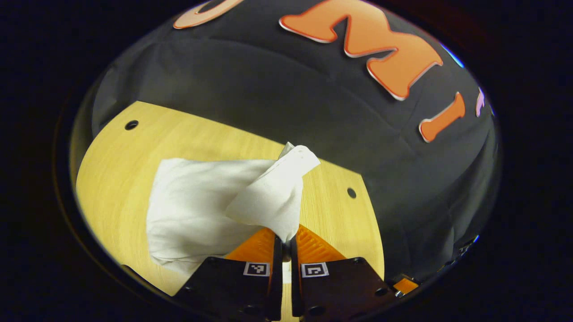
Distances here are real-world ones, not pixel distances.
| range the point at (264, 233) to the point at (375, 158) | 0.540 m |
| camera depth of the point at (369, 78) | 0.223 m |
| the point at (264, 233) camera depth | 0.106 m |
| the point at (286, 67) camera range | 0.244 m |
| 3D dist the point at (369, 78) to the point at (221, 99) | 0.376 m |
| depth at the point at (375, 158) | 0.486 m |
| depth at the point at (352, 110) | 0.319 m |
